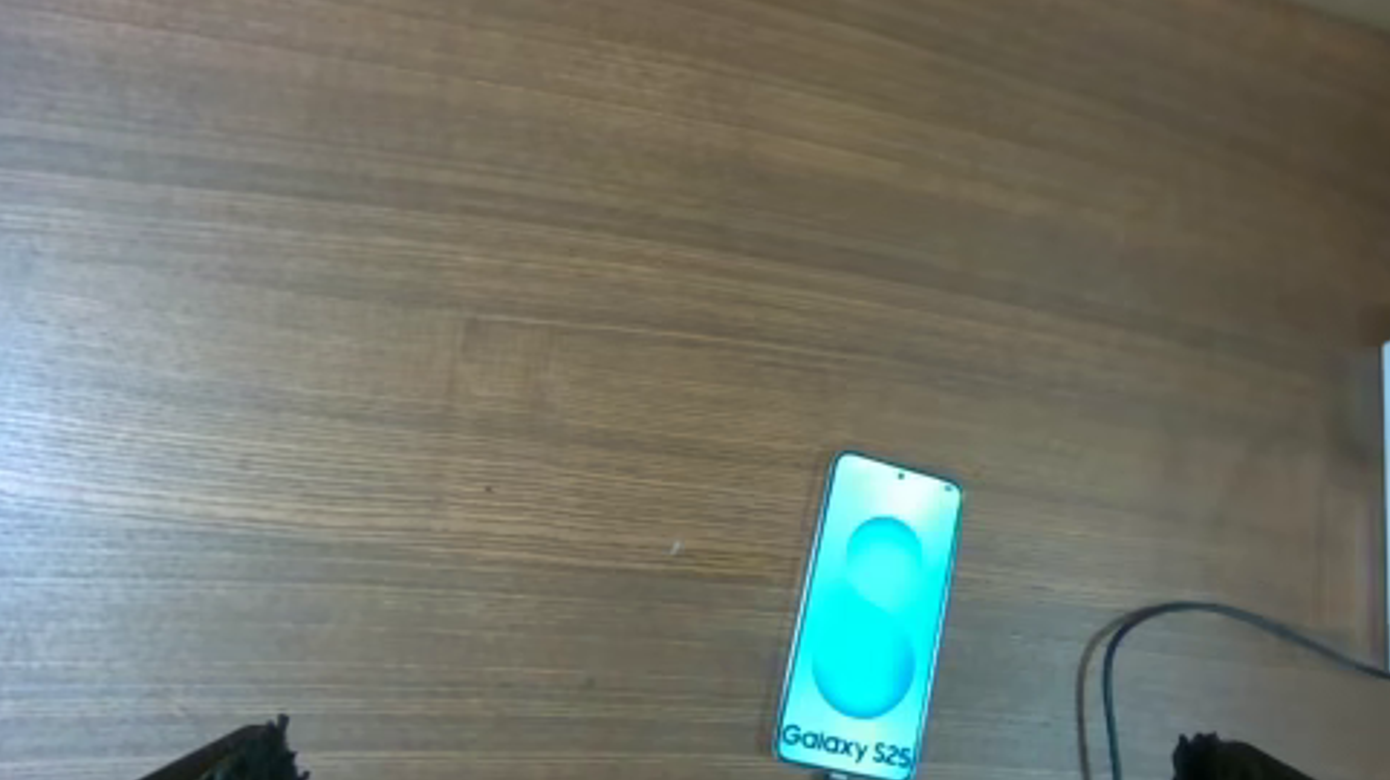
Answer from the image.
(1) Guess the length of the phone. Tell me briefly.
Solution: around 144 mm
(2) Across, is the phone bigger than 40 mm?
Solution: Yes.
